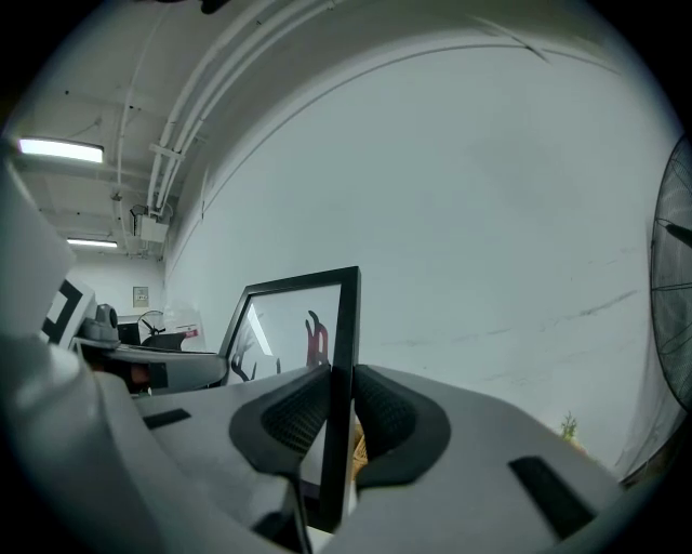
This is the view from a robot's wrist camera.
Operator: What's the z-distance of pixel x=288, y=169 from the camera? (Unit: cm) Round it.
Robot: ~56 cm
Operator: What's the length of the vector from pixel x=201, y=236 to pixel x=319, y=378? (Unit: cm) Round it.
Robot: ~159 cm
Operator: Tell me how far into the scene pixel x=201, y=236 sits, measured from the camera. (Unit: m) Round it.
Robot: ~1.06 m
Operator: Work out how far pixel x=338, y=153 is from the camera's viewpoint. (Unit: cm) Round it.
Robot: ~45 cm
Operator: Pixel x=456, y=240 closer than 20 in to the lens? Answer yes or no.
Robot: Yes
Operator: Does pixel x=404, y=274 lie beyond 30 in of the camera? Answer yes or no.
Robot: No
